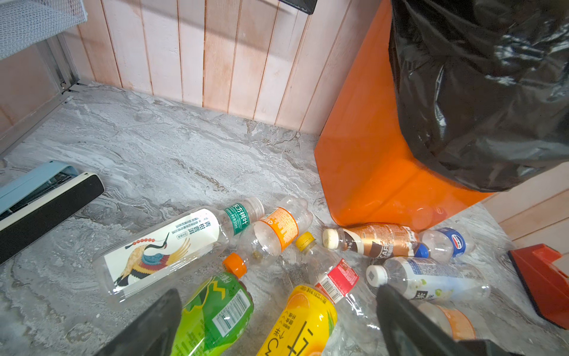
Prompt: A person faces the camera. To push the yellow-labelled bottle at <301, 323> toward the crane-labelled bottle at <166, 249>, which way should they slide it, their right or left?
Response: Right

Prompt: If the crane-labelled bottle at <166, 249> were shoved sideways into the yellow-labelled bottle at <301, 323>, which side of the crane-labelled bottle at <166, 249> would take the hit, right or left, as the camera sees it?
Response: Right

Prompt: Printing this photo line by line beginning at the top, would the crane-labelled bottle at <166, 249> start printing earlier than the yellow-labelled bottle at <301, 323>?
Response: Yes

